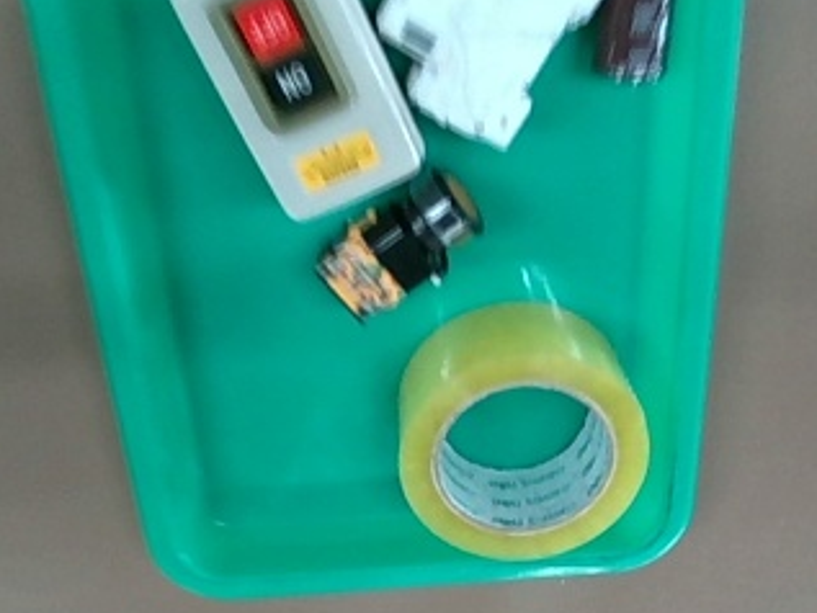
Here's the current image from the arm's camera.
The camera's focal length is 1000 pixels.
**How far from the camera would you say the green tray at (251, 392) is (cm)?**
It's 47.1 centimeters away.

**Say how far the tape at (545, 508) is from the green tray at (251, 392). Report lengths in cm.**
Straight line: 14.9 centimeters.

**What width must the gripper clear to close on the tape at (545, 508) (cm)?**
About 10.6 centimeters across.

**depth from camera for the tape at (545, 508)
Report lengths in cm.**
Maybe 47.2 centimeters.

